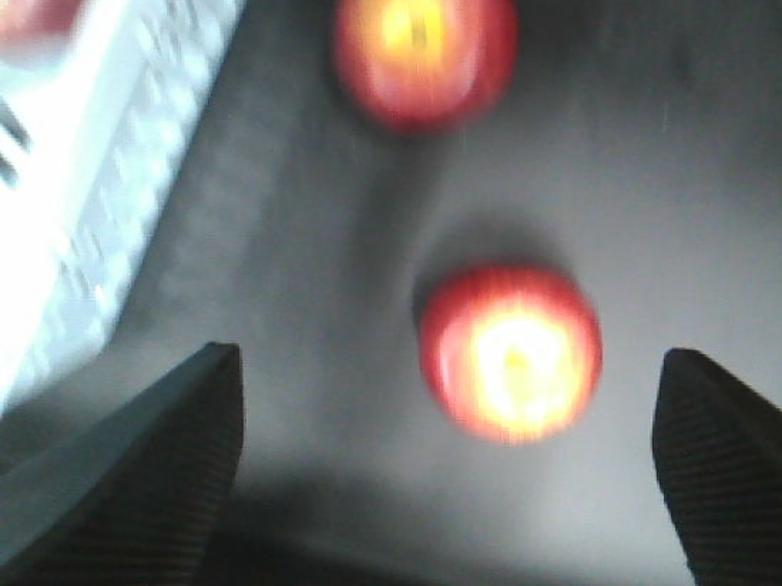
| the dark apple near x=425, y=10 forward separation from the gripper tips along the approach axis | 18.8 centimeters |
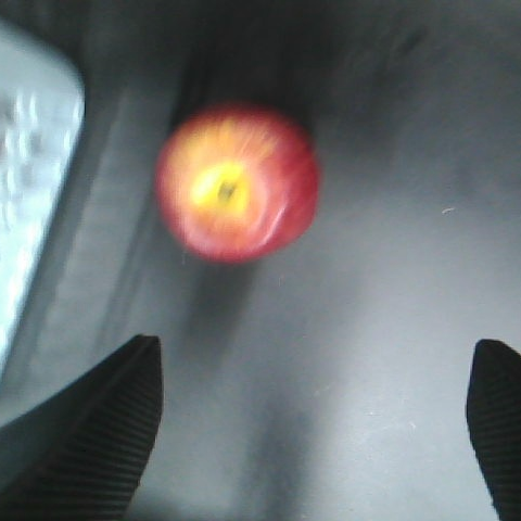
| the dark apple forward separation from the gripper tips along the approach axis | 13.2 centimeters |
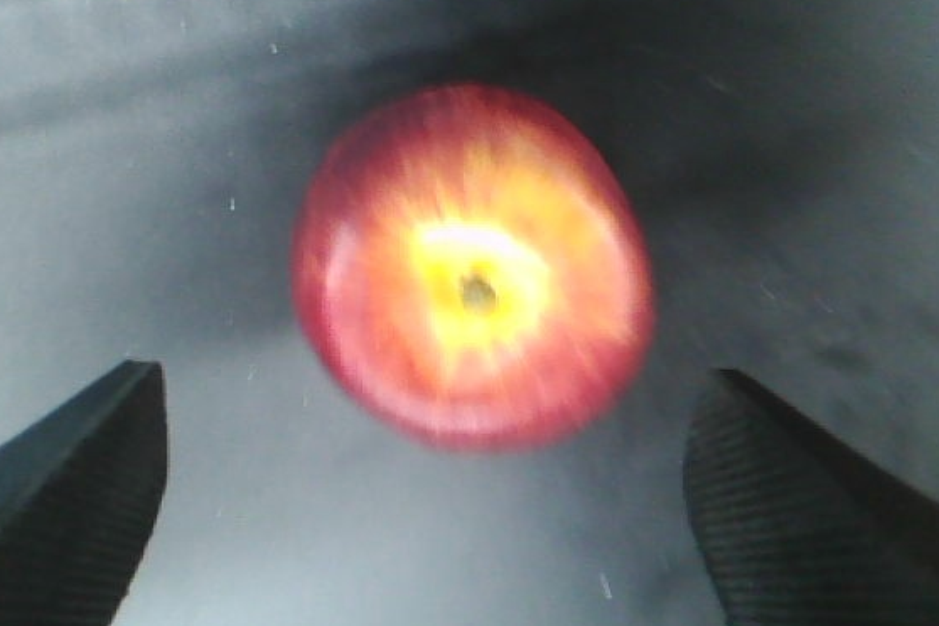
| the streaked apple forward separation from the gripper tips along the approach axis | 4.5 centimeters |
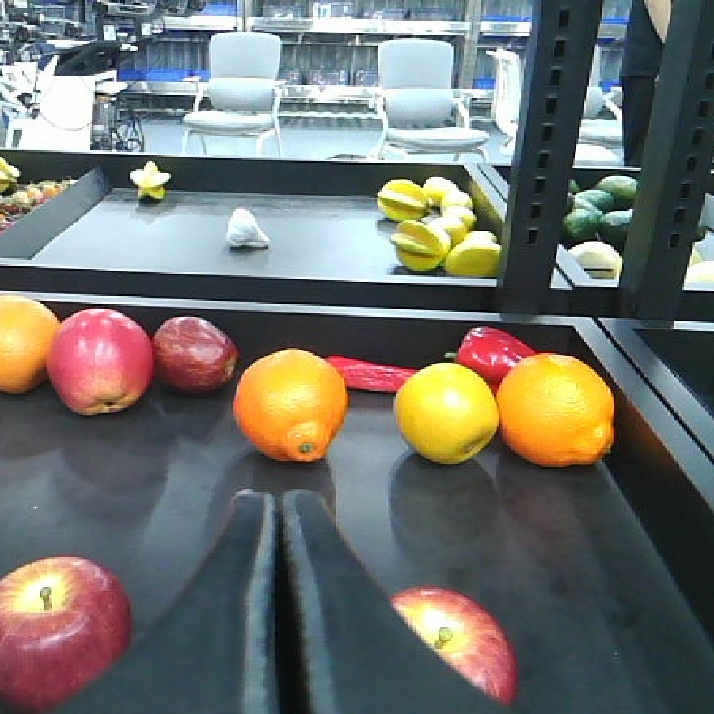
| the dark apple near x=53, y=626 forward separation from the gripper tips along the approach axis | 20.8 centimeters |
